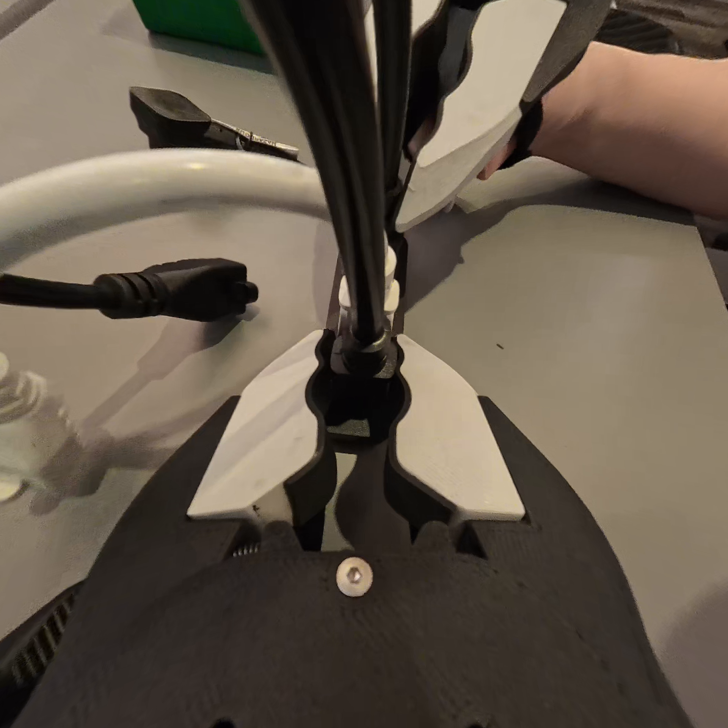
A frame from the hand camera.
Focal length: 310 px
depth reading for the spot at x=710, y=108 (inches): 7.2
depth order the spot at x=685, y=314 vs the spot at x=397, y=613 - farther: spot at x=685, y=314
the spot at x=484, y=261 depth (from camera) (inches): 8.1
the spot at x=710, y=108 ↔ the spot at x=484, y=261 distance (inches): 6.1
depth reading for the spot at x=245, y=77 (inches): 10.3
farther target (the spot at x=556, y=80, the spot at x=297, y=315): spot at x=297, y=315
